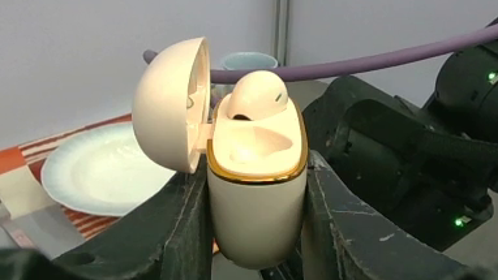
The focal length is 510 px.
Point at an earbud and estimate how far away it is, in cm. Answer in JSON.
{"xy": [261, 94], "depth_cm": 12.7}
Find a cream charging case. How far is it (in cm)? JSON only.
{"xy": [257, 159], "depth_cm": 10.8}
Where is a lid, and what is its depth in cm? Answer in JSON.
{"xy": [171, 107], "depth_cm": 10.3}
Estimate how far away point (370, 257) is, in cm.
7.7
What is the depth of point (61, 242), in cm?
54.2
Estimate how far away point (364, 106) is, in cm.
25.6
